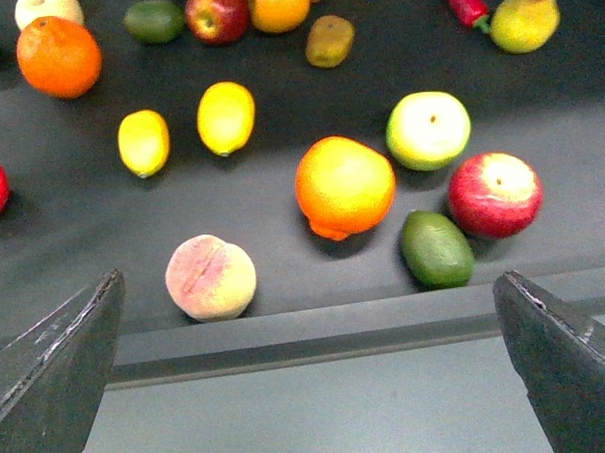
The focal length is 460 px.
> Side of the smaller yellow oval fruit near column 144, row 137 with respect to the end effector: left or right? Tell me briefly.
Left, no doubt.
> Side of the round orange citrus near column 345, row 180 with respect to the end effector: left or right? Tell me briefly.
Right, no doubt.
> Side of the lemon near column 227, row 110 with respect to the end effector: left or right? Tell me briefly.
Left, no doubt.
> Side of the red apple near column 495, row 190 with respect to the end effector: left or right? Tell me briefly.
Right, no doubt.
> Tell me the distance from the viewpoint to the red apple near column 495, row 190. I need it in centimetres. Tell me briefly.
Roughly 42.1 centimetres.
> How far ahead along the tool axis is the round orange citrus near column 345, row 180 from the TCP (centimetres)? Tell me briefly.
About 28.7 centimetres.
> Report the distance the smaller yellow oval fruit near column 144, row 137 lies ahead of the fingertips along the gripper's heading. I need it in centimetres. Answer in a sentence.
That'd be 38.7 centimetres.
